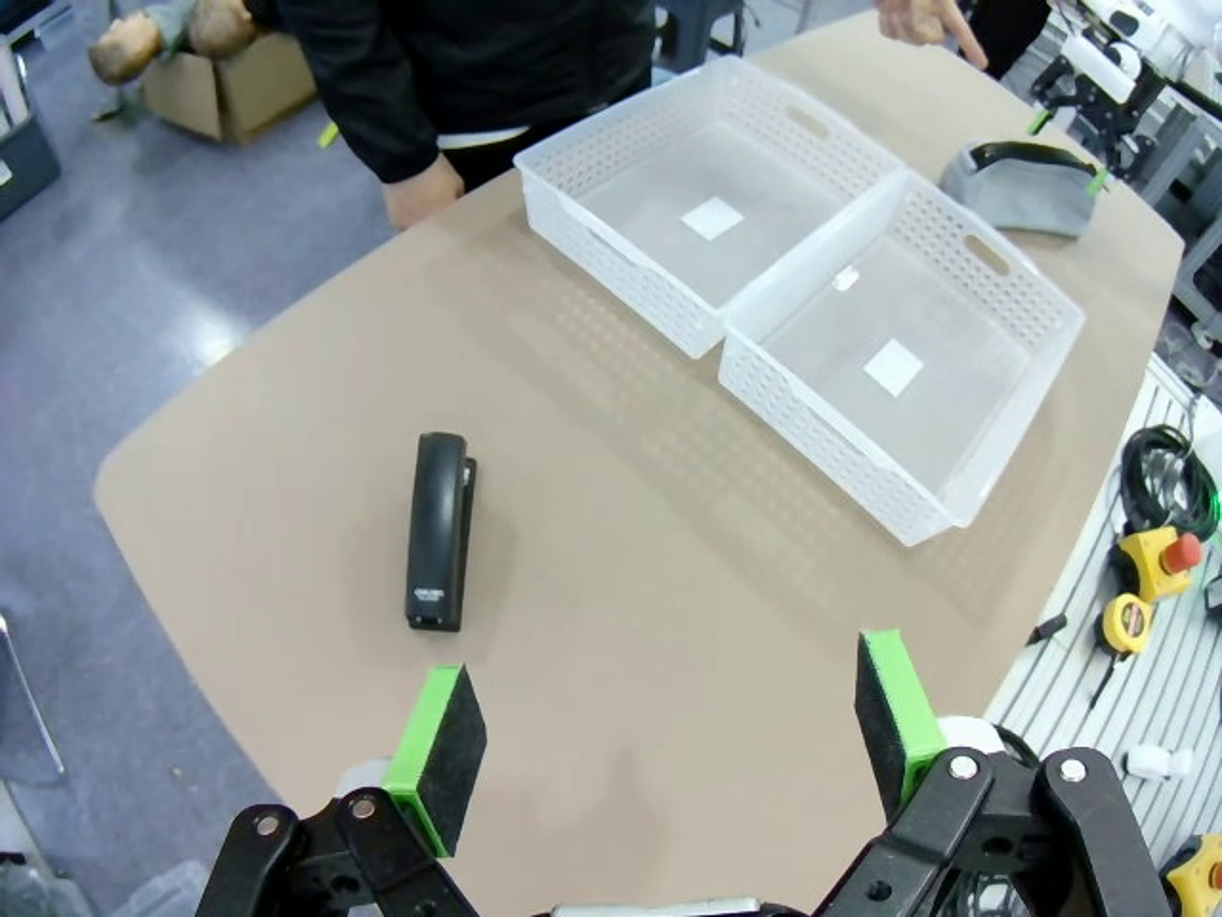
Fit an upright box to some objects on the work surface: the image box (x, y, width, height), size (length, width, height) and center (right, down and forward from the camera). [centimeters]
black stapler: [405, 432, 72, 200], [11.3, 3.4, 5.9], [-10.3, 4.9, 41.5] cm
white plastic basket: [720, 172, 365, 374], [33.5, 22.3, 7.3], [26.0, -10.8, 52.5] cm

